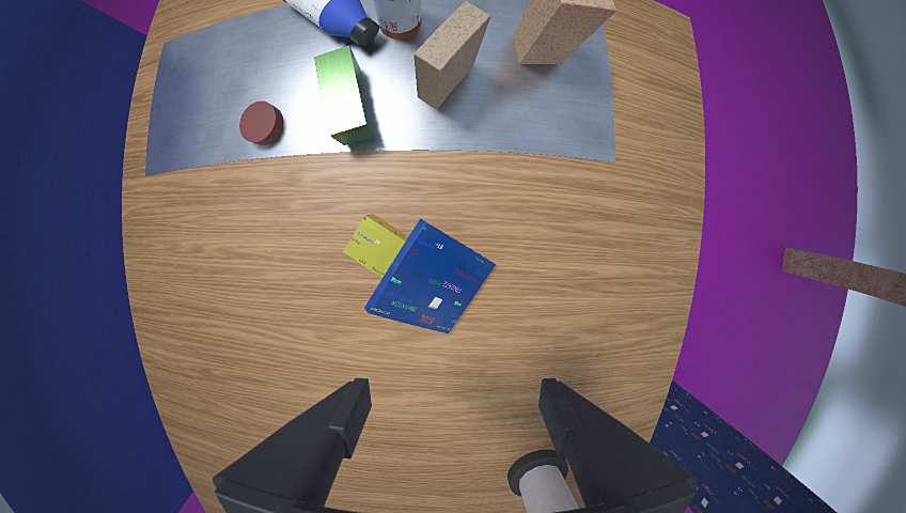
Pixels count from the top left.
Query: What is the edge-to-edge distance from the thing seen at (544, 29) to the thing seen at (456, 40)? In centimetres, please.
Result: 5.2 cm
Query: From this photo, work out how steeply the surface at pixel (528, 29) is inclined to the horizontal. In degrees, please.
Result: 90 degrees
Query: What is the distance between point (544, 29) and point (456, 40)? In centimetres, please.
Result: 9.0 cm
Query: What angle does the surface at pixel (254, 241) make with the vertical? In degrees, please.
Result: 90 degrees
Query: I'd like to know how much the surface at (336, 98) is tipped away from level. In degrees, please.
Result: 0 degrees
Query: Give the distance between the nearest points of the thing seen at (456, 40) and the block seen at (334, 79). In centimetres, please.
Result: 5.2 cm
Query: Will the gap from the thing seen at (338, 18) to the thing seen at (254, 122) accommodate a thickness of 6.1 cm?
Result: yes
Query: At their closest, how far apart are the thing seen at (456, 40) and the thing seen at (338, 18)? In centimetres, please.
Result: 7.9 cm
